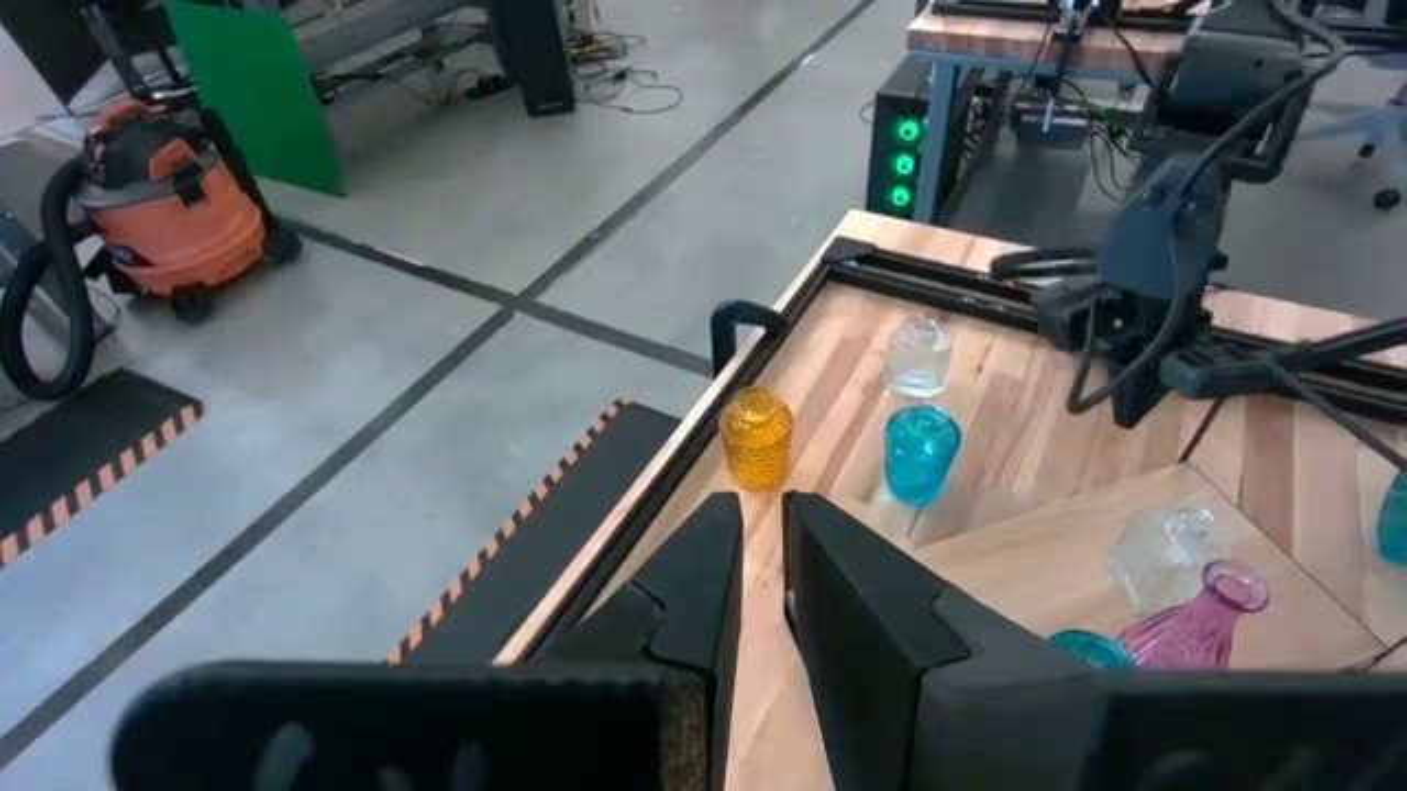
1. To tow the orange shop vacuum further from the centre of the photo, which side of it should the rope be tied to, right or left?
[A] left
[B] right
A
2. Which edge of the image, right or left, should be trimmed inward to remove the orange shop vacuum while keeping the yellow vase?
[A] right
[B] left
B
3. If a depth cutoff kept only the closer of the yellow vase and the orange shop vacuum, would the yellow vase be kept?
[A] yes
[B] no
A
4. Suppose a depth sensor's output is colored so far things are bright and near things are dark. Which of the yellow vase or the orange shop vacuum shows up brighter?
[A] the yellow vase
[B] the orange shop vacuum
B
